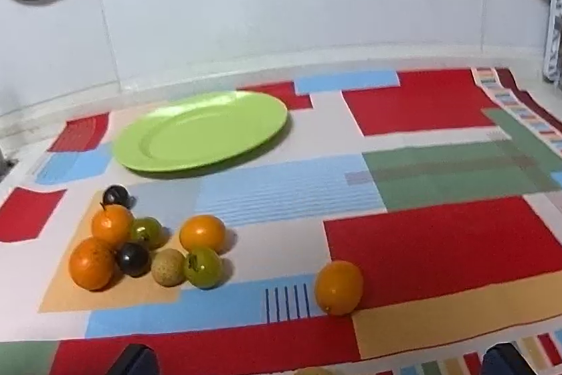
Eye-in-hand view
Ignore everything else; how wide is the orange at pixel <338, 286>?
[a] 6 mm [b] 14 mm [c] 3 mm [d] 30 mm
d
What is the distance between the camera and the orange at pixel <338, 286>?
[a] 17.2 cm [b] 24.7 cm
b
